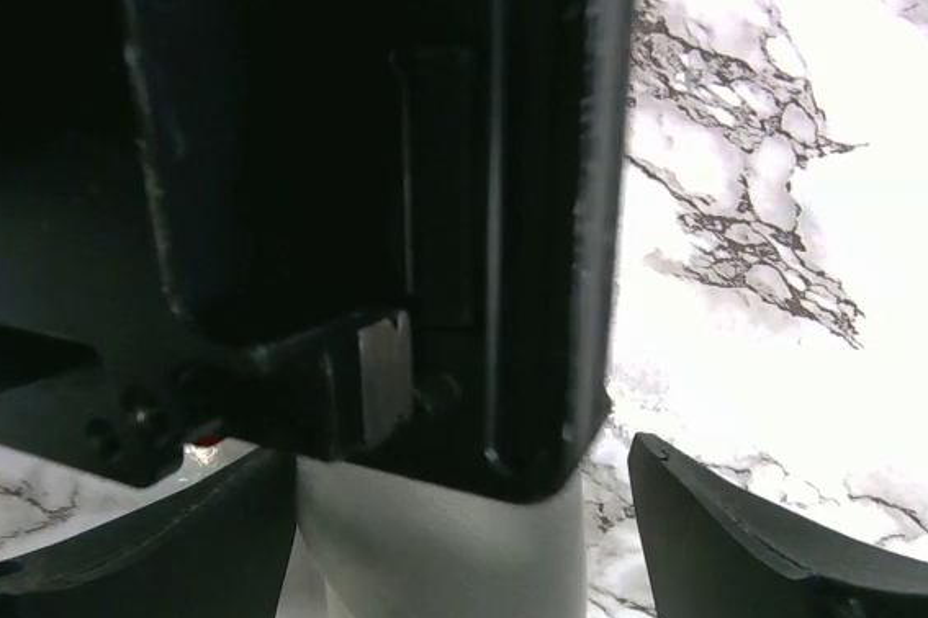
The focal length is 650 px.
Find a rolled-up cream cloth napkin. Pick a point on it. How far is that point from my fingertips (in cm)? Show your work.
Where the fingertips would meet: pixel (464, 451), depth ≈ 14.9 cm
Rolled-up cream cloth napkin: pixel (455, 591), depth ≈ 14.6 cm
Ahead = object depth - fingertip depth = 14.6 - 14.9 = -0.3 cm
Right of the fingertips ≈ -0.2 cm
Down from the fingertips ≈ 3.2 cm
Straight-line distance = √(ahead² + right² + down²) = √((-0.3)² + (-0.2)² + 3.2²) = 3.2 cm
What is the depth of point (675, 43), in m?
0.17
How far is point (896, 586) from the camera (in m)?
0.06
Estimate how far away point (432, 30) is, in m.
0.04
